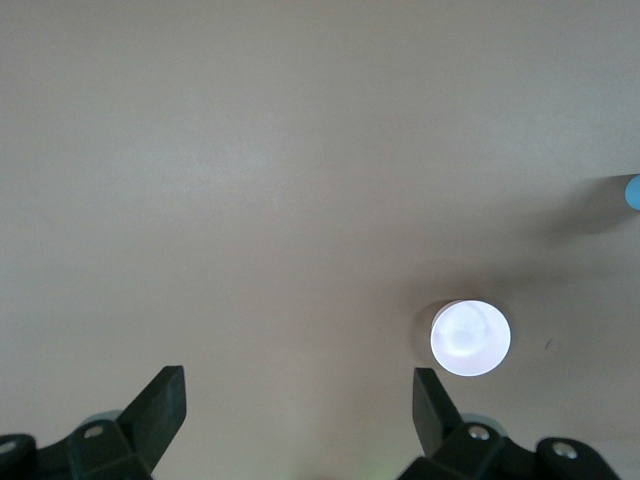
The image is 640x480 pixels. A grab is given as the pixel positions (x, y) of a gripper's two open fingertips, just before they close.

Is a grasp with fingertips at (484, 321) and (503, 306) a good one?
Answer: Yes

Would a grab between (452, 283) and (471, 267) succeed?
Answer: No

